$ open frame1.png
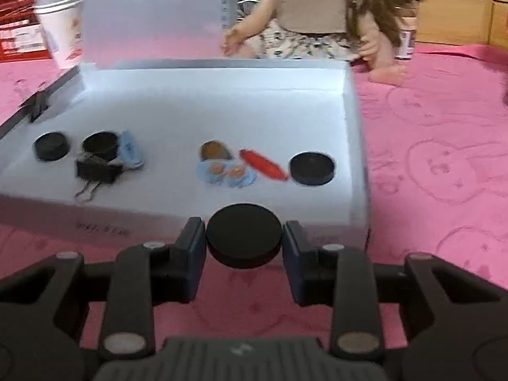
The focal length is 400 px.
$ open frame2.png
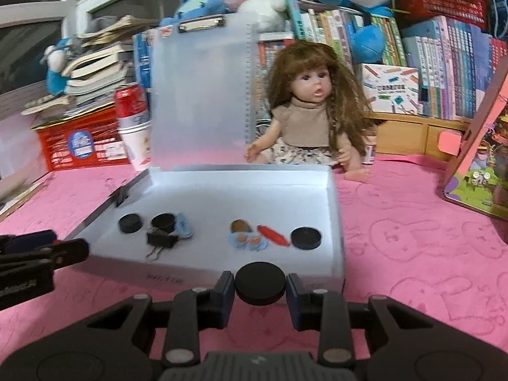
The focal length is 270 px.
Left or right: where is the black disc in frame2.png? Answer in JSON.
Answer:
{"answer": "left"}
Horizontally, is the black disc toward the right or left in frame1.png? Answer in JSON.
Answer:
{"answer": "left"}
